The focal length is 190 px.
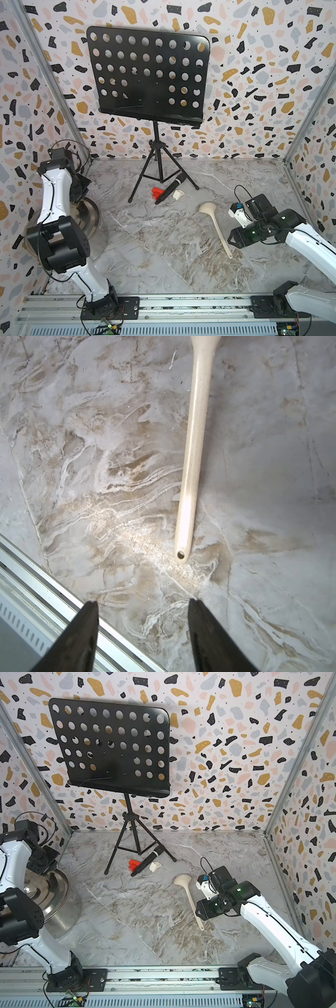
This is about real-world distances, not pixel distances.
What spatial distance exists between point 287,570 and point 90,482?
0.777ft

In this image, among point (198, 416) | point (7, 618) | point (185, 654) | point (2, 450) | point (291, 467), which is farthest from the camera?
point (7, 618)

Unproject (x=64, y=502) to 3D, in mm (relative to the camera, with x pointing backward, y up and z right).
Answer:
(-245, 2, -145)

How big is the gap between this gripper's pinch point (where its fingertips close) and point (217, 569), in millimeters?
139

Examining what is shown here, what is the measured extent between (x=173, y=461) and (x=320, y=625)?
20.9 cm

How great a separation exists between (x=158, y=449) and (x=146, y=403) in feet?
0.165

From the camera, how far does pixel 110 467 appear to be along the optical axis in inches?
8.94

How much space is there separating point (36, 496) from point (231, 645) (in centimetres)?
28.9

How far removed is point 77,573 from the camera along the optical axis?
0.253 m

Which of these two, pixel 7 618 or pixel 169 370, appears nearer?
pixel 169 370

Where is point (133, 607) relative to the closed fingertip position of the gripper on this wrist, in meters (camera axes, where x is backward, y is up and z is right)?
(-0.147, -0.076, -0.034)

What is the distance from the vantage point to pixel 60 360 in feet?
0.738

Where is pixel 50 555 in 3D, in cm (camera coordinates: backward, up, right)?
(-25.9, -7.1, -17.4)

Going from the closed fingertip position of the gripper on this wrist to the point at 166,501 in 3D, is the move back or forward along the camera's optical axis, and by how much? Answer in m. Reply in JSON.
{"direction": "forward", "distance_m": 0.124}

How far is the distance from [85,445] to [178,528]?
0.501 feet

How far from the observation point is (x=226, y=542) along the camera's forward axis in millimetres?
212

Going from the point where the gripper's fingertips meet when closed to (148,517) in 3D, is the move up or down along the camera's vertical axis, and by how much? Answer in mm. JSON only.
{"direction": "up", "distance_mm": 35}

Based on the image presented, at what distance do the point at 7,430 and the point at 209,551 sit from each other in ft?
1.063

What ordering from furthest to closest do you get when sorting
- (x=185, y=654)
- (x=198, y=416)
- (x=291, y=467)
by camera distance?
(x=185, y=654) > (x=291, y=467) > (x=198, y=416)

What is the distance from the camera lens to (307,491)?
0.193 m

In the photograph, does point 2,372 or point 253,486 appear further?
point 2,372

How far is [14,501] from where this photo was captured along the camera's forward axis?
0.262 m

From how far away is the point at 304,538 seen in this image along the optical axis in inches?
7.81

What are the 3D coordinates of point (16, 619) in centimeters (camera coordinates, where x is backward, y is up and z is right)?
(-28.5, -18.1, -25.3)

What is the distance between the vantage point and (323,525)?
0.194m

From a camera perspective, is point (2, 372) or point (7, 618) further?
point (7, 618)

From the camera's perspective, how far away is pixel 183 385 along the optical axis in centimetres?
20.3
